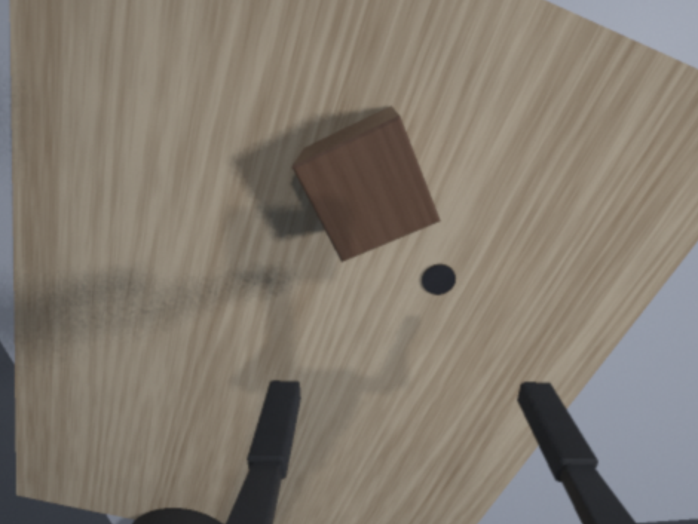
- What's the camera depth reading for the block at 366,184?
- 167 millimetres
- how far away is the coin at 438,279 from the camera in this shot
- 235 millimetres
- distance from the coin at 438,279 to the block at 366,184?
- 92 millimetres
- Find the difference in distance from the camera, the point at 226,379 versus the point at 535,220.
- 51 millimetres
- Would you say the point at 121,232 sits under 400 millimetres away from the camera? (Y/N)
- Y
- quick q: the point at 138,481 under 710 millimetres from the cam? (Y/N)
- Y
